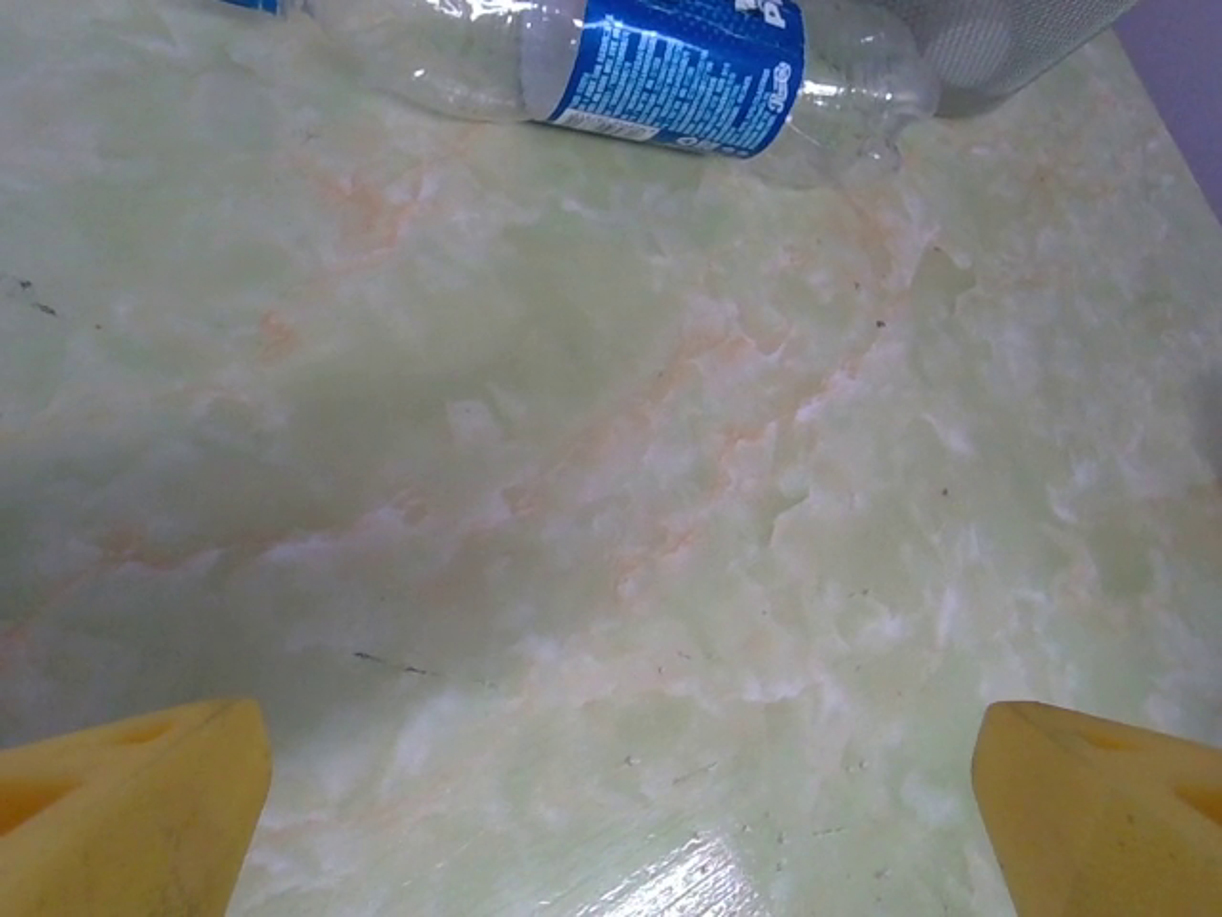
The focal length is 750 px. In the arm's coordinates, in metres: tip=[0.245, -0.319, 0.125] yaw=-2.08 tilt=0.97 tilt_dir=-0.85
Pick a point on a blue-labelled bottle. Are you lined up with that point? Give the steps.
Blue-labelled bottle: pixel (804, 90)
Where the gripper would land, going straight down: (429, 721)
Error right in the image ≈ 0.091 m
Error up in the image ≈ 0.198 m
Image right, in the arm's axes = (cos(yaw), sin(yaw)) = (cos(-2.08), sin(-2.08)) = (-0.487, -0.873)
Image up, in the arm's axes = (-sin(yaw), cos(yaw)) = (0.873, -0.487)
Move = error right · image right + error up · image up = 0.091 · (-0.487, -0.873) + 0.198 · (0.873, -0.487) = (0.129, -0.176) m
Goal = tip + move = (0.245, -0.319) + (0.129, -0.176) = (0.374, -0.495) m
Distance to move = √(0.129² + (-0.176)²) = 0.218 m
Lined up (within 0.02 m)? 0.218 ≥ 0.02, so no
